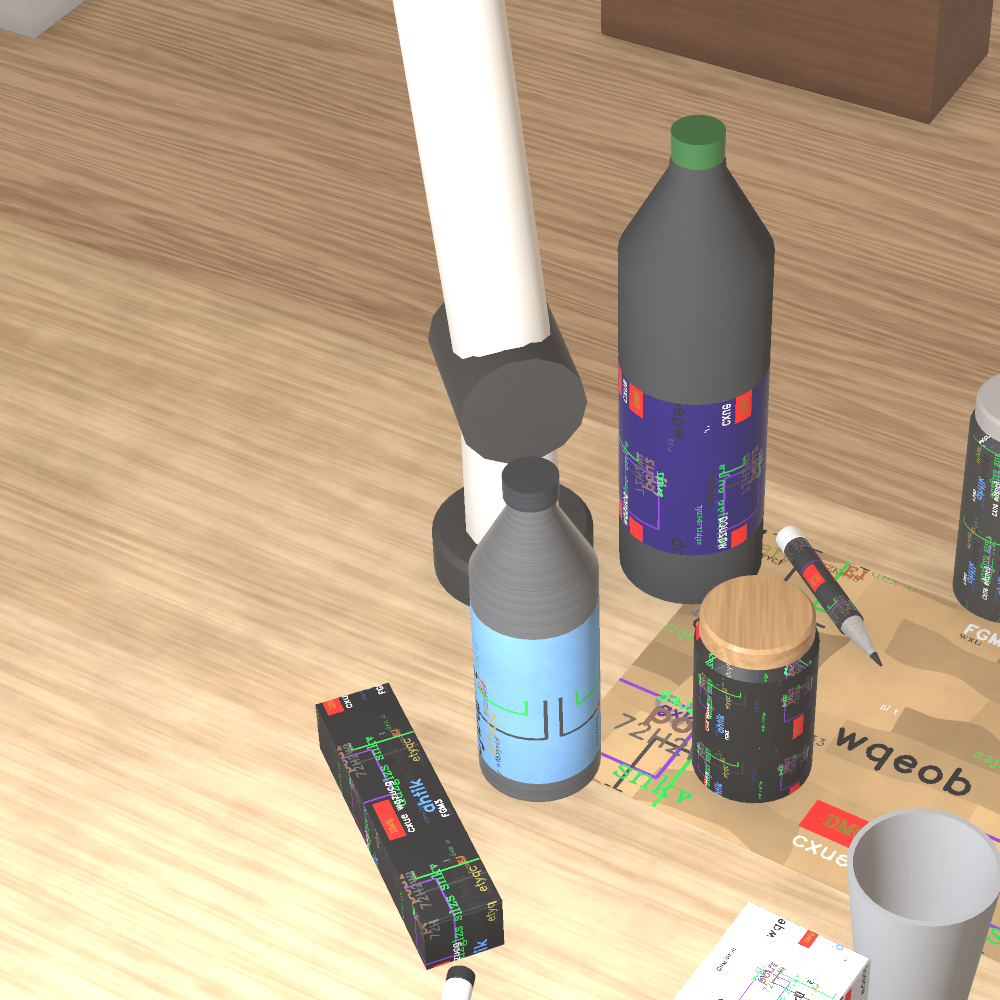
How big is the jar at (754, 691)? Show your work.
Physical span ~ 13.0 cm
Opposite edges: (750, 802), (759, 575)
Span in the image = sqrt((759 - 750)**2 + (802 - 575)**2) = 227 px
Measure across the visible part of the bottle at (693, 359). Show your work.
Physical span ~ 8.6 cm
Opposite edges: (618, 359), (769, 359)
Span in the image = 769 - 618 = 151 px
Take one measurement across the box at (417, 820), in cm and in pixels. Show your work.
Physical span ~ 5.2 cm
Opposite edges: (367, 844), (451, 804)
Span in the image = sqrt((451 - 367)**2 + (844 - 804)**2) = 93 px
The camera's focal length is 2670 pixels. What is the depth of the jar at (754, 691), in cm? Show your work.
Depth = focal length * physical span / span in the image = 2670 * 13.0 / 227 = 152.9 cm
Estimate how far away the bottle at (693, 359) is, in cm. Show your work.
Depth = focal length * physical span / span in the image = 2670 * 8.6 / 151 = 152.1 cm
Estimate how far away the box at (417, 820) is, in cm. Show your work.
Depth = focal length * physical span / span in the image = 2670 * 5.2 / 93 = 149.3 cm
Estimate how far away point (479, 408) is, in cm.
151.3
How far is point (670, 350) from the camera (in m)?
1.50
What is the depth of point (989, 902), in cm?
129.4
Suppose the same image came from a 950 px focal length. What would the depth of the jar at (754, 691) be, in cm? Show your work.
Depth = focal length * physical span / span in the image = 950 * 13.0 / 227 = 54.4 cm
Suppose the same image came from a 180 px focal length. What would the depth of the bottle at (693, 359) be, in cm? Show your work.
Depth = focal length * physical span / span in the image = 180 * 8.6 / 151 = 10.3 cm
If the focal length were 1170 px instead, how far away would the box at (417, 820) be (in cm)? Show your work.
Depth = focal length * physical span / span in the image = 1170 * 5.2 / 93 = 65.4 cm
